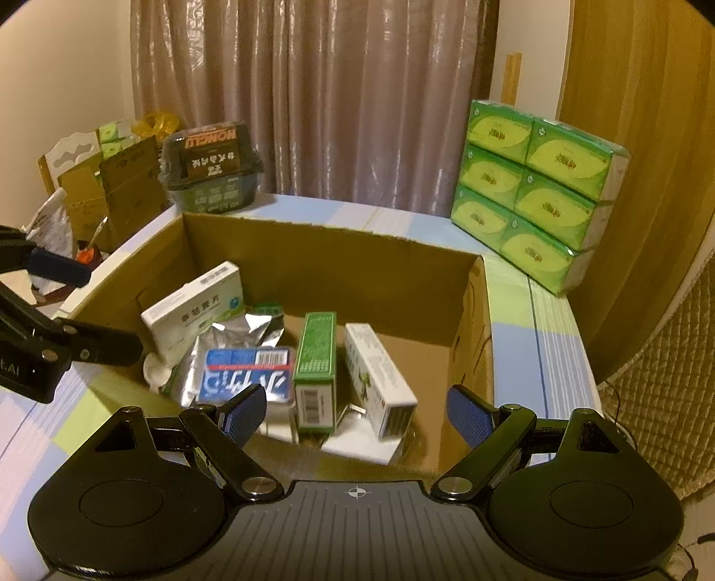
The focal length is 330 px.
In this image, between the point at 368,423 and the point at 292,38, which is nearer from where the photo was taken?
the point at 368,423

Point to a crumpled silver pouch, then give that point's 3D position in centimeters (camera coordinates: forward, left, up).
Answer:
[233,330], at (31.6, 12.2, -2.3)

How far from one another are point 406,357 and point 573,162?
1.160 feet

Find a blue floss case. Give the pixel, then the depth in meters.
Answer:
(246, 371), 0.260 meters

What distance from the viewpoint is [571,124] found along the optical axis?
0.448 m

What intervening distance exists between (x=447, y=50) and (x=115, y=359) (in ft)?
4.710

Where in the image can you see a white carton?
[192, 308]

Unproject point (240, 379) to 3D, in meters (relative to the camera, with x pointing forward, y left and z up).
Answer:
(0.255, 0.093, -0.057)

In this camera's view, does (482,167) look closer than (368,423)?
No

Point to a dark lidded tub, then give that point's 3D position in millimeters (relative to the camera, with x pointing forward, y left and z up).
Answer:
[209, 174], at (537, 268, 244)

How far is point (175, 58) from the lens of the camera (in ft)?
3.818

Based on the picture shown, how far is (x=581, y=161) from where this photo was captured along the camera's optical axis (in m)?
0.345

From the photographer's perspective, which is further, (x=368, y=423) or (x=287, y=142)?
(x=287, y=142)

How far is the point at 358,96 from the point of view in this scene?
124.4 cm

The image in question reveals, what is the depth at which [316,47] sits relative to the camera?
1.098m

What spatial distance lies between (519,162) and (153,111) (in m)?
1.865

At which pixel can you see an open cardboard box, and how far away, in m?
(322, 264), 0.343 m

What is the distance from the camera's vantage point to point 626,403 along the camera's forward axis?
62.0cm

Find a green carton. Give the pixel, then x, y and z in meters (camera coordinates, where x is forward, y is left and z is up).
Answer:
(315,357), at (0.257, 0.032, -0.038)

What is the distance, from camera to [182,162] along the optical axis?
502 millimetres

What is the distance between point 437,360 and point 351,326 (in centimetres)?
10.7

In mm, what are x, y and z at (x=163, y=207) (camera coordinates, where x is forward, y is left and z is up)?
(1290, 877, 458)

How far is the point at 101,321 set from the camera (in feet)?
0.809
